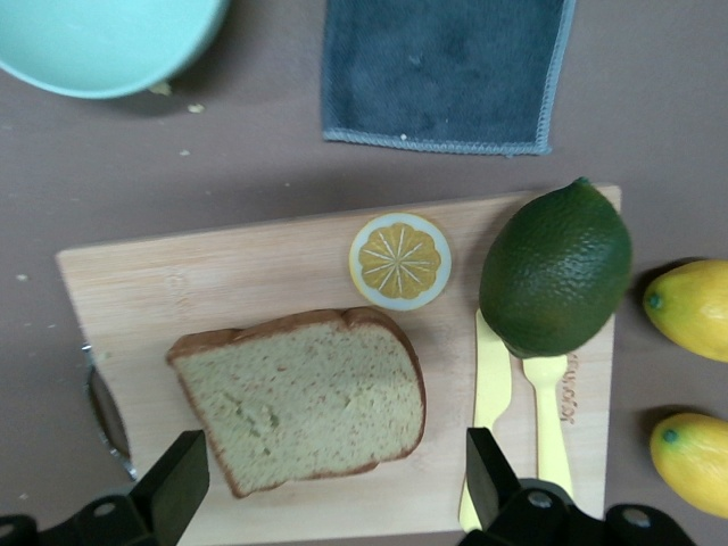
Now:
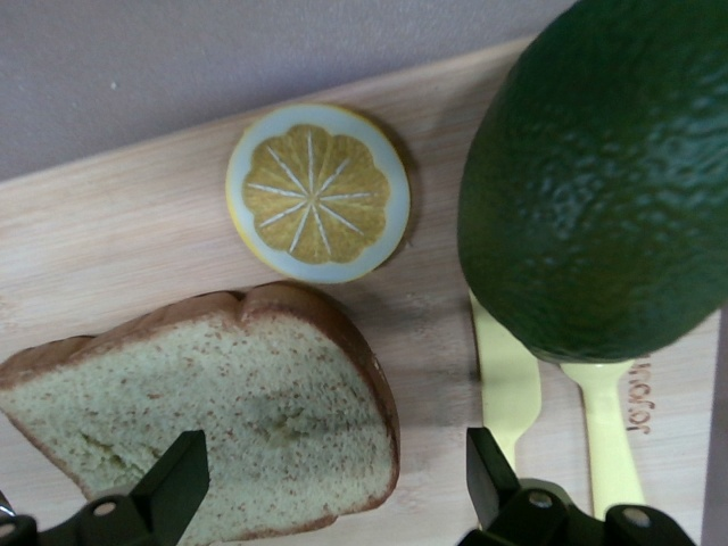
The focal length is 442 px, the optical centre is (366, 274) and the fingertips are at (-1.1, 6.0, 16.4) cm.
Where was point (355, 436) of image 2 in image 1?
[402, 405]
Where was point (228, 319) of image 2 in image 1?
[341, 324]
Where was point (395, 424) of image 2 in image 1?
[425, 400]
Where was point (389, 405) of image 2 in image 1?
[424, 387]
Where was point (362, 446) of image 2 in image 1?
[405, 412]
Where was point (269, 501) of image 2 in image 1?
[335, 449]
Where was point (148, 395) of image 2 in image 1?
[277, 368]
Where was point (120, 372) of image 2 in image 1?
[264, 352]
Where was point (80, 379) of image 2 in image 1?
[237, 354]
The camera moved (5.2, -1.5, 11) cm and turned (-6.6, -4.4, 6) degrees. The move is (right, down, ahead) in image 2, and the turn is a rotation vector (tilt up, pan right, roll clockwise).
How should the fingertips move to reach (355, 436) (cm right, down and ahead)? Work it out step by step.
In image 1: (402, 405)
Lens distortion: small
Without the rotation = (402, 405) rotated by (6.6, 4.4, -6) degrees = (446, 346)
Shift in x = 446 - 355 = 91 px
Pixels from centre = 446 - 366 = 80 px
Depth = (focal length × move right - pixels from centre × move ahead) / shift = (442 × 5.2 - 80 × 11) / 91 = (2298.4 - 880) / 91 = 1418.4 / 91 = 15.6 cm
Right of the camera = (x - centre x) × depth / focal length = (355 - 366) × 15.6 / 442 = -0.4 cm
Down from the camera = (y - centre y) × depth / focal length = (436 - 274) × 15.6 / 442 = 5.7 cm
From the fingertips = (right, down, depth) - fingertips = (-0.4, 5.7, 15.6) - (-1.1, 6.0, 16.4) = (0.7, -0.3, -0.8) cm
Is that point where the fingertips would close? yes
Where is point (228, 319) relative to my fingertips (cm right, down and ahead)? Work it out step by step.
In image 1: (341, 324)
Lens distortion: small
Without the rotation = (341, 324) rotated by (6.6, 4.4, -6) degrees = (378, 273)
Shift in x = 378 - 228 = 150 px
Pixels from centre = 378 - 366 = 12 px
Depth = (focal length × move right - pixels from centre × move ahead) / shift = (442 × 5.2 - 12 × 11) / 150 = (2298.4 - 132) / 150 = 2166.4 / 150 = 14.4 cm
Right of the camera = (x - centre x) × depth / focal length = (228 - 366) × 14.4 / 442 = -4.5 cm
Down from the camera = (y - centre y) × depth / focal length = (319 - 274) × 14.4 / 442 = 1.5 cm
From the fingertips = (right, down, depth) - fingertips = (-4.5, 1.5, 14.4) - (-1.1, 6.0, 16.4) = (-3.4, -4.5, -2.0) cm
Is that point where the fingertips would close? no
